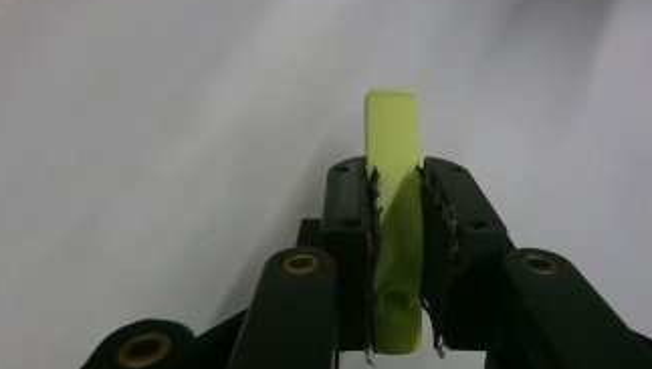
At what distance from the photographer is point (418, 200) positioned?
9.1 centimetres

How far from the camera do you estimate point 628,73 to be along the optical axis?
0.174 m

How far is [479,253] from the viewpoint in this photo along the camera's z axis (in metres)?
0.072

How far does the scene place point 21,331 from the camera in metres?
0.139

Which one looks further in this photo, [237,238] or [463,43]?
[463,43]

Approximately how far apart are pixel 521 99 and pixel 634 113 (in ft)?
0.152

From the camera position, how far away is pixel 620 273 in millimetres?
144

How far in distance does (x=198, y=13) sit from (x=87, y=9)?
0.045 meters

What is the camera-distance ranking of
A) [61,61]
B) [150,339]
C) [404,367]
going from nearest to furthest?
[150,339] → [404,367] → [61,61]

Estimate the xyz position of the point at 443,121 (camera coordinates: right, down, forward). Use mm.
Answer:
(45, -24, 166)

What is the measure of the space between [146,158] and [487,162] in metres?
0.124

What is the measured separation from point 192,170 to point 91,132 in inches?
1.62

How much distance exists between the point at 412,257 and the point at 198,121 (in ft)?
0.354

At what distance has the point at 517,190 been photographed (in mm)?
155

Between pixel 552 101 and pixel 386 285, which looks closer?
pixel 386 285

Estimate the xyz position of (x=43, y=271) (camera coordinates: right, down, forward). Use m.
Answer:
(-0.090, 0.028, 0.146)

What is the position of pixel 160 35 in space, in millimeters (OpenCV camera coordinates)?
(-67, -60, 181)

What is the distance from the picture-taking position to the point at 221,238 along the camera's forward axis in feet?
0.489

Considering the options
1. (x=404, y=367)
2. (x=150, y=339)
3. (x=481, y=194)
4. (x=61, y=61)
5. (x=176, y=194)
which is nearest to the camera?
(x=150, y=339)

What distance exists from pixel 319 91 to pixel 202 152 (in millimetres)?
49

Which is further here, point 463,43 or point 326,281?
point 463,43

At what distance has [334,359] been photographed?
5.6cm

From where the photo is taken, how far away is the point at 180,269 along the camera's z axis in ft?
0.477
